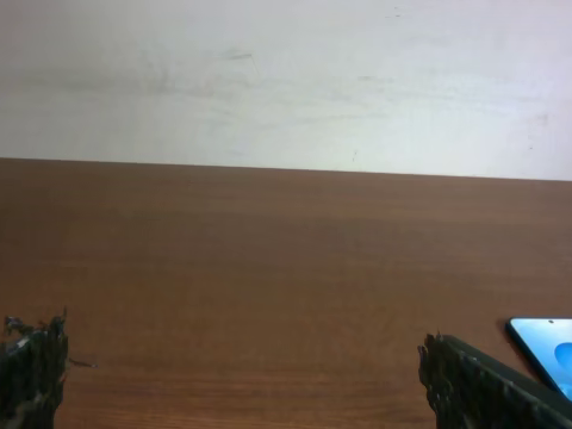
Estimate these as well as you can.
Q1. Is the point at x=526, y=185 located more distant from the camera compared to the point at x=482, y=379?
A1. Yes

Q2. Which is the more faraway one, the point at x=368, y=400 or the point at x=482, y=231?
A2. The point at x=482, y=231

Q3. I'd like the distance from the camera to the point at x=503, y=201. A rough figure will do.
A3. Around 57 cm

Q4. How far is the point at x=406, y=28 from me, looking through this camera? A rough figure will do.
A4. Around 53 cm

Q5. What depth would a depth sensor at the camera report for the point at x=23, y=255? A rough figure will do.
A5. Around 39 cm

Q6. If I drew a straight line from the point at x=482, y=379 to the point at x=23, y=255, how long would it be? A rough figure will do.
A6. Around 45 cm

